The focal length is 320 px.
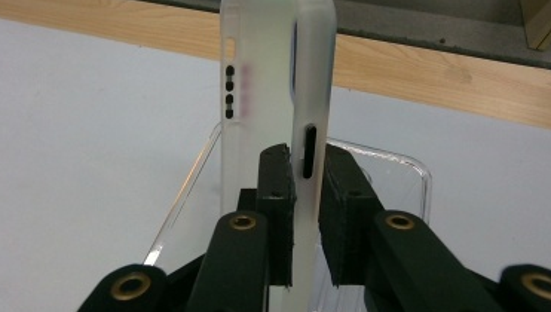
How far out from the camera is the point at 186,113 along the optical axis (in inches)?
10.09

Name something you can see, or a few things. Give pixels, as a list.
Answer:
- translucent phone case (281, 85)

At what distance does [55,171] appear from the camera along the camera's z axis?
0.230 metres

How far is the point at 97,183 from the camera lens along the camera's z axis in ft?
0.733

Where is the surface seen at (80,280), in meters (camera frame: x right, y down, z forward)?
(-0.113, 0.072, 0.188)

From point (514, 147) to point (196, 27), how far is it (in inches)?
12.43

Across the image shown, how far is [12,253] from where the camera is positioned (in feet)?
0.649

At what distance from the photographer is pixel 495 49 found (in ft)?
3.998

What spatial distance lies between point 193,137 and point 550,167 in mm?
252

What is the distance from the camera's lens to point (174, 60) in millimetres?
291

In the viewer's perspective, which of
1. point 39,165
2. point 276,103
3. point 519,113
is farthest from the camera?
point 519,113

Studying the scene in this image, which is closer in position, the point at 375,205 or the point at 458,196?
the point at 375,205

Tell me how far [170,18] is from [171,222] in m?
0.259

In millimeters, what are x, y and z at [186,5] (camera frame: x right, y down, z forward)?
(-394, -667, 1410)

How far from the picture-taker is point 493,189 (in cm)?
21.1

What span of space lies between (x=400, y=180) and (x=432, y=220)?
32mm

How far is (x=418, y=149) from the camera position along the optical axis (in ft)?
0.758
